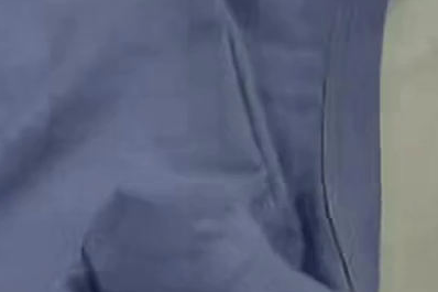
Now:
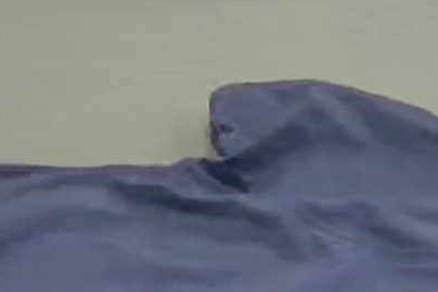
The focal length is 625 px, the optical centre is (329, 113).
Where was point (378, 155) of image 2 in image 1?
out of view
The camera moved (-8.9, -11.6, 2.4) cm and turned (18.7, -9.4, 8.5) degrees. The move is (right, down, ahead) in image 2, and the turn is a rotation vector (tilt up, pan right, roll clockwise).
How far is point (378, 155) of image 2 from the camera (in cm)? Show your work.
Match in image 1: out of view, so can't triangulate
Depth by eye ≈ 38.4 cm
